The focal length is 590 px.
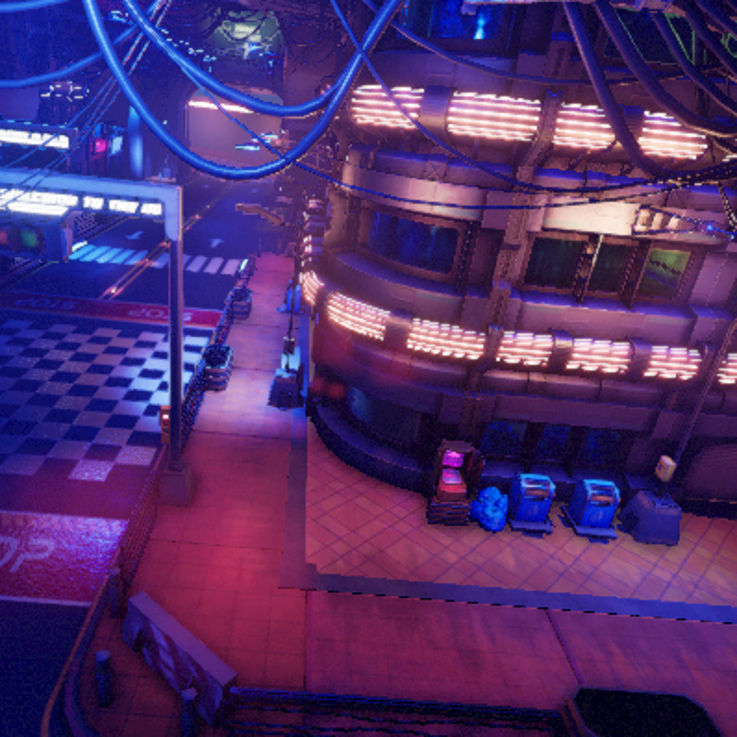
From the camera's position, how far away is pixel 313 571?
40.5ft

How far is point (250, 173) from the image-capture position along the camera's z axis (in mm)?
9489

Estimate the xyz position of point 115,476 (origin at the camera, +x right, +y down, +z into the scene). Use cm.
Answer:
(-663, 284, 1468)

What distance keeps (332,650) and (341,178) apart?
37.5 ft

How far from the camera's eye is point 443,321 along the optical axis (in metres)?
14.1

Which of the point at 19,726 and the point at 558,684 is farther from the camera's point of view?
the point at 558,684

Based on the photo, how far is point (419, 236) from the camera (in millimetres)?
14486

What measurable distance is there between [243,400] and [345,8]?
15.1 meters

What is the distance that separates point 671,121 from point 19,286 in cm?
2738

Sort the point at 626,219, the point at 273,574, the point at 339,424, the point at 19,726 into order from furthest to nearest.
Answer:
the point at 339,424 > the point at 626,219 > the point at 273,574 > the point at 19,726

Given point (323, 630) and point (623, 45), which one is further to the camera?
point (323, 630)

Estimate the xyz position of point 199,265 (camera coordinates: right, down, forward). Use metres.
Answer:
(-10.38, -6.12, 35.30)

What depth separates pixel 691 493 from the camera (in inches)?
686

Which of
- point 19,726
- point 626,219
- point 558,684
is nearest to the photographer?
point 19,726

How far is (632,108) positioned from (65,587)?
572 inches

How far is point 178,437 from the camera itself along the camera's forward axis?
1334 cm

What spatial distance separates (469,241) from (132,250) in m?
28.9

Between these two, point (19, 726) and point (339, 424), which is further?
point (339, 424)

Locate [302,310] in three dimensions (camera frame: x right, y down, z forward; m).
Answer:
(-3.34, -2.76, 28.82)

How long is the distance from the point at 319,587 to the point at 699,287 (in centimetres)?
1113

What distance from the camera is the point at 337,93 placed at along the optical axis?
9.20m

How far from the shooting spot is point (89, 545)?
1225 cm

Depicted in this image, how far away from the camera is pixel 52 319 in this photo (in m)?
24.2
